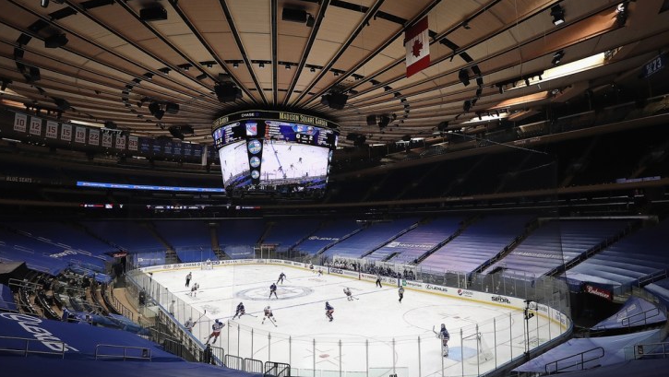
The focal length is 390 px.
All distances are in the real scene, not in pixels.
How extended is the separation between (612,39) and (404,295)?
57.1 ft

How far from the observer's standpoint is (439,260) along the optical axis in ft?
90.2

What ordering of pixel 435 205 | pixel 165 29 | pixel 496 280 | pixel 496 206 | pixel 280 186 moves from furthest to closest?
1. pixel 435 205
2. pixel 496 206
3. pixel 496 280
4. pixel 280 186
5. pixel 165 29

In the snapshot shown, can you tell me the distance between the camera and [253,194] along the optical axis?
631 inches

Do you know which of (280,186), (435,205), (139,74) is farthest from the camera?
(435,205)

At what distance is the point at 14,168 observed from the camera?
112ft

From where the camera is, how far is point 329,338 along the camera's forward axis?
14833 millimetres

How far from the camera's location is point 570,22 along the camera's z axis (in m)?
7.77

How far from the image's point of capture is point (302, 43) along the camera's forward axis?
851 centimetres

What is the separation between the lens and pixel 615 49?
10378 mm

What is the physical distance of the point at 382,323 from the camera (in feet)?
55.8

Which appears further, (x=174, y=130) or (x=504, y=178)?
(x=504, y=178)

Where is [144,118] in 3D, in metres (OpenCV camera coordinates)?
(-7.78, -2.87, 15.99)

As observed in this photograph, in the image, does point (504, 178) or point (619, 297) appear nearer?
point (619, 297)

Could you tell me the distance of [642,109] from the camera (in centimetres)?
1964

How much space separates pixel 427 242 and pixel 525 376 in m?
21.4

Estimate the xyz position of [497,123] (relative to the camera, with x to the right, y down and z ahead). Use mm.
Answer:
(8405, -3367, 19907)

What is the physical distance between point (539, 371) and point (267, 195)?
39.6ft

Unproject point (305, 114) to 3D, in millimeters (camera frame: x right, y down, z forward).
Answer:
(-1032, -2667, 14069)

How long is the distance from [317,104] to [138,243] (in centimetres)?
3461

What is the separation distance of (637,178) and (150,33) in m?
25.0

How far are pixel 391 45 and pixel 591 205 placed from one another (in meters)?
23.8

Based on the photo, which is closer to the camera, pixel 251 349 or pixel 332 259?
pixel 251 349
